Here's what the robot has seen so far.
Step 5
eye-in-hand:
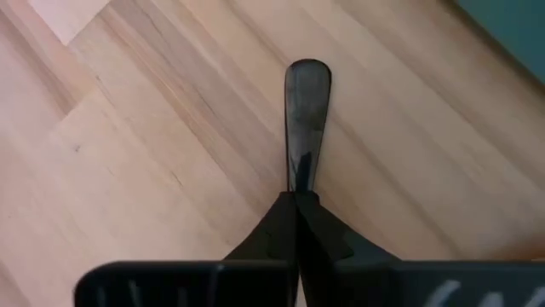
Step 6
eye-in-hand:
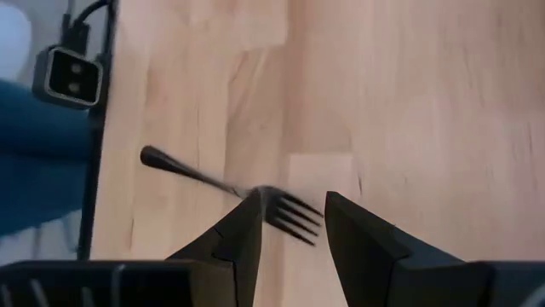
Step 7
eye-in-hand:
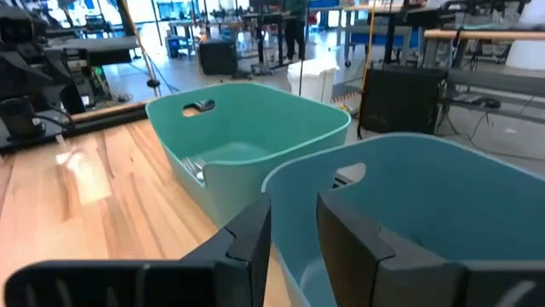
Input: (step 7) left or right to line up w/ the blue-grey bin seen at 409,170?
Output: right
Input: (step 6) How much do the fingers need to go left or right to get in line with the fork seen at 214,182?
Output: left: 5.3 centimeters
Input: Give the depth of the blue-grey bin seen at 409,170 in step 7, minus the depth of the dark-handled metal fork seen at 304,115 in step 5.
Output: 17.4 centimeters
